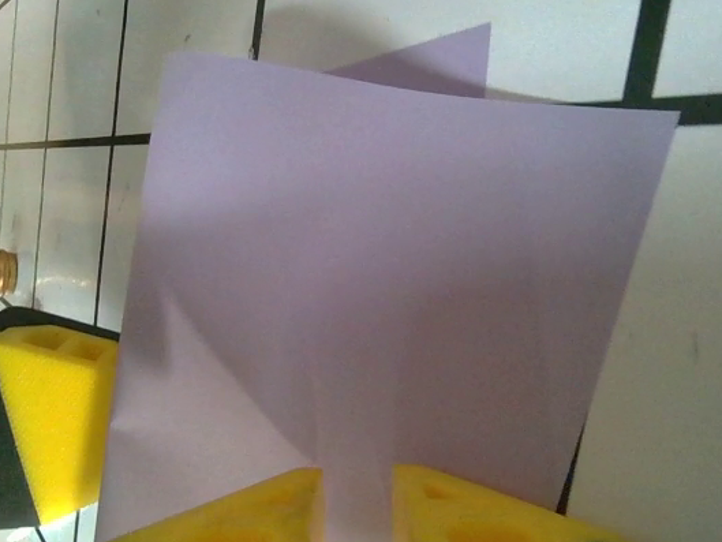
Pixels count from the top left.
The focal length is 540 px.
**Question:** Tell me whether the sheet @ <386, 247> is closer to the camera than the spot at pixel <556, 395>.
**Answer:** No

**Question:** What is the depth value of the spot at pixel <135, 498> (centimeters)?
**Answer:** Close to 12.3 centimeters.

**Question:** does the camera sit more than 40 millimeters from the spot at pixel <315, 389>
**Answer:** Yes

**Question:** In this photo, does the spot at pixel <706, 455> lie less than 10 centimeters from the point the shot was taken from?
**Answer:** Yes

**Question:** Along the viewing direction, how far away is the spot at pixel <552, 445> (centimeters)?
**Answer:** The camera is 8.1 centimeters from the spot at pixel <552, 445>.

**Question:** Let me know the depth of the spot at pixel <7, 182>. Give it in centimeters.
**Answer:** 35.3 centimeters from the camera.

